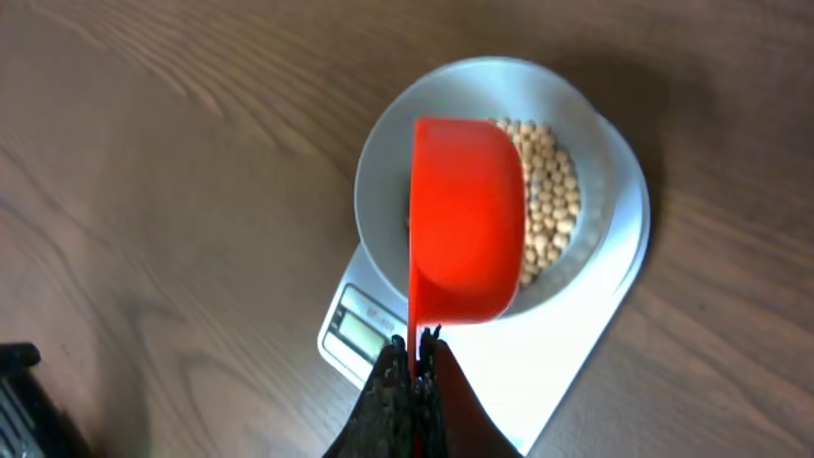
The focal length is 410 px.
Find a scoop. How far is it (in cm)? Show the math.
Pixel: (467, 195)
Endpoints: (410, 248), (522, 250)
Size in the image = √((522 - 410)² + (250 - 248)²) = 112 px
Actual size ≈ 2.5 cm
Distance = focal length × actual size / size in the image = 410 × 2.5 / 112 = 9.2 cm
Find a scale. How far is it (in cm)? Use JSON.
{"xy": [522, 354], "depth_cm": 22.9}
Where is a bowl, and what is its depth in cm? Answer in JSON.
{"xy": [481, 88], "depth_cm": 19.9}
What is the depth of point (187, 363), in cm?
37.3
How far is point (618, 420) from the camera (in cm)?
22.6
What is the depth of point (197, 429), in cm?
36.2
